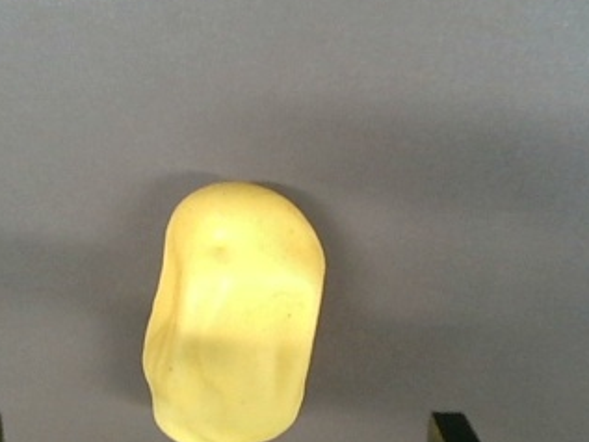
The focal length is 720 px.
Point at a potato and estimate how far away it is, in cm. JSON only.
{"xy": [235, 314], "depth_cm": 22.7}
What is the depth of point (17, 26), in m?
0.26
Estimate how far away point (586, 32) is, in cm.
25.4
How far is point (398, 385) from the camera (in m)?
0.28
